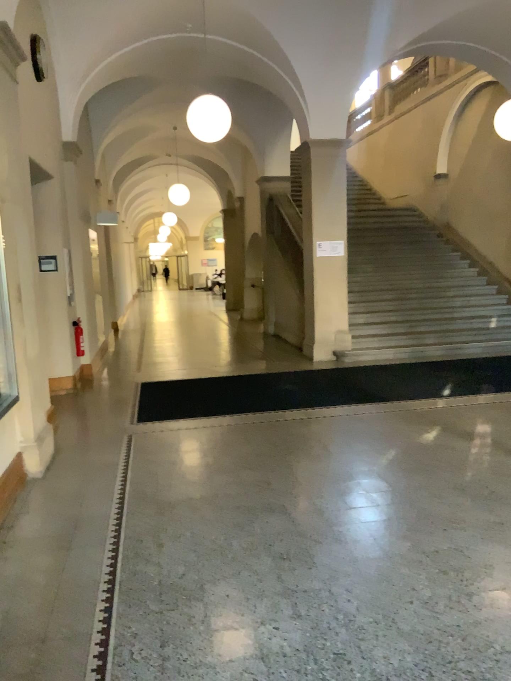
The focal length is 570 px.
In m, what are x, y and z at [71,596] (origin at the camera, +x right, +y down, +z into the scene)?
(-0.88, 1.26, 2.73)

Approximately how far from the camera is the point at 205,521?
136 inches

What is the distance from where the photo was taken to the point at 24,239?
4250mm

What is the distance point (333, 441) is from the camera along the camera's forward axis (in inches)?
194

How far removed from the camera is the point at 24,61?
4.39 m

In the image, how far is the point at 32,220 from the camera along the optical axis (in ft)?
14.7

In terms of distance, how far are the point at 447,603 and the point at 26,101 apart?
4411 millimetres

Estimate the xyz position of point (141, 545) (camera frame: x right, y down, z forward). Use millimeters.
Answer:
(-635, 1190, 3186)

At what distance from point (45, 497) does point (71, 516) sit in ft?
1.38

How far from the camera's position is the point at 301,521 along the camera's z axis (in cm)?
342

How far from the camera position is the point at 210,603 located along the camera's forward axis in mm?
2621

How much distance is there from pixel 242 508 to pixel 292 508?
0.32 m

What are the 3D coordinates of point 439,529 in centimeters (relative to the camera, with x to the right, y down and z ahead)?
(106, 113, 326)

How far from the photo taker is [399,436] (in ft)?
16.3

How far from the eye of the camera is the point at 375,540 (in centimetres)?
316

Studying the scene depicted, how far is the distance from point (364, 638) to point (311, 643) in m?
0.22

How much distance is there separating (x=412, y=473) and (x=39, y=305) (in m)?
3.25
